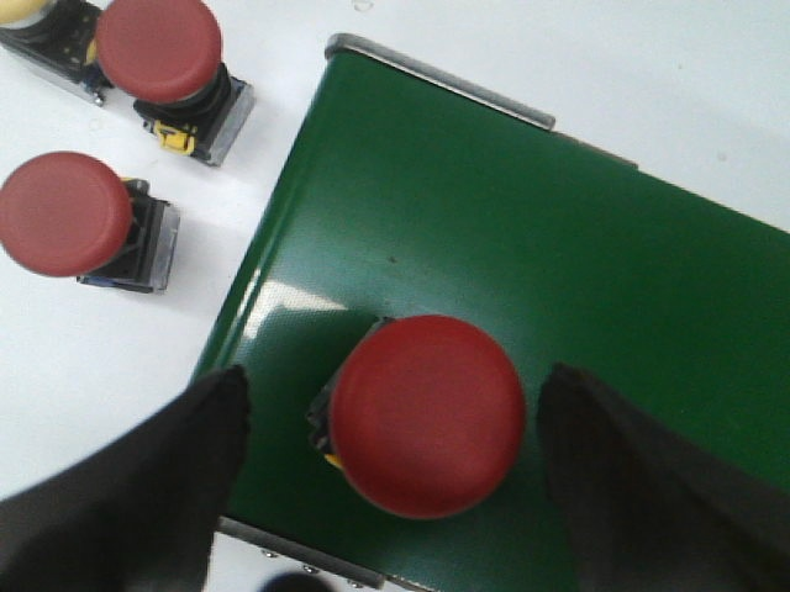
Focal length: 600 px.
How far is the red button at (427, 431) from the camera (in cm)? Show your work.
Actual size ≈ 3.9 cm
Edges: (427, 316), (427, 517)
Size in the image = 517 - 316 = 201 px
Distance from the camera = focal length × actual size / size in the image = 600 × 3.9 / 201 = 11.6 cm
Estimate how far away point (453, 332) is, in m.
0.122
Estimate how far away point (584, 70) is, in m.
0.283
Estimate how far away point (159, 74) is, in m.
0.189
